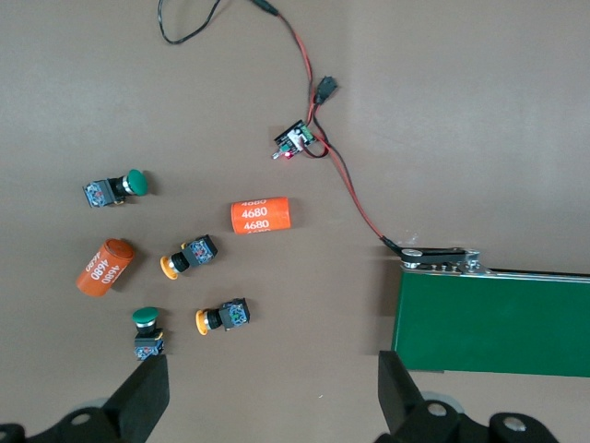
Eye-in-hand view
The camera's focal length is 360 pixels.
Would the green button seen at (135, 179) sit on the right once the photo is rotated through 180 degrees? yes
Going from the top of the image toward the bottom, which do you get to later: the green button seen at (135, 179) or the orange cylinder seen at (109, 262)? the orange cylinder
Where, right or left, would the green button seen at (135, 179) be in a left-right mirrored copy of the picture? right
